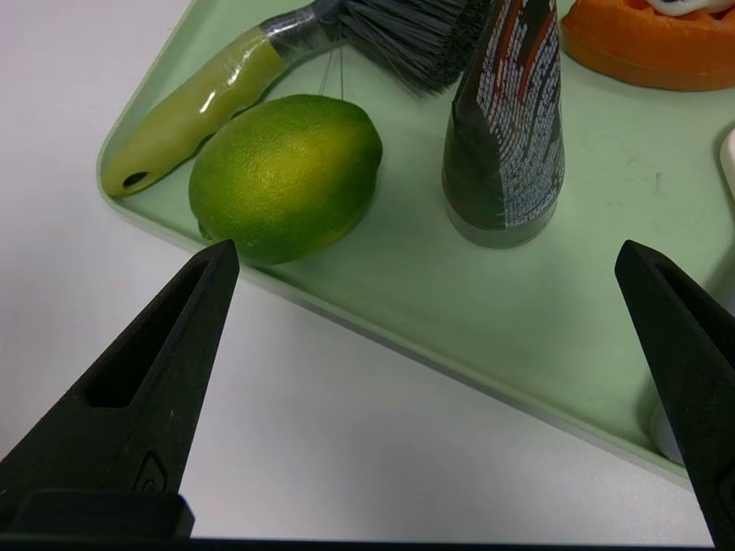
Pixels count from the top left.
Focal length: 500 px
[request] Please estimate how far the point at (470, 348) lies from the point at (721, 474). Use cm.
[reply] About 13.8 cm
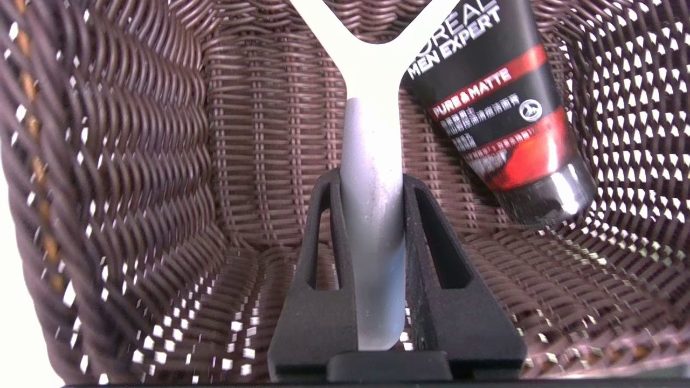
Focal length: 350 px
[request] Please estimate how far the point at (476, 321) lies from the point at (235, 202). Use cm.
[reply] About 14.1 cm
